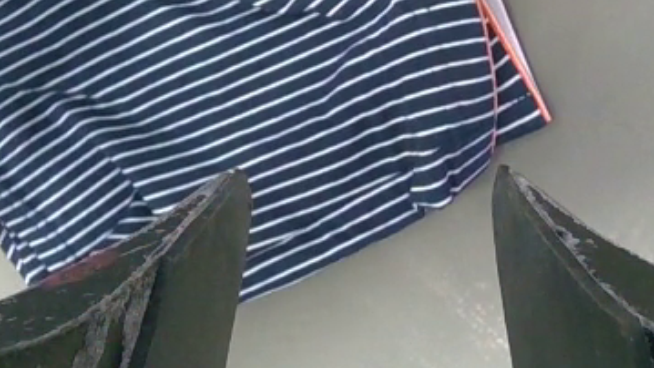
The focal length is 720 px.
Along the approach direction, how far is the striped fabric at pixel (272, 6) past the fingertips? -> 11.6cm
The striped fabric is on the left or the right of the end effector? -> left
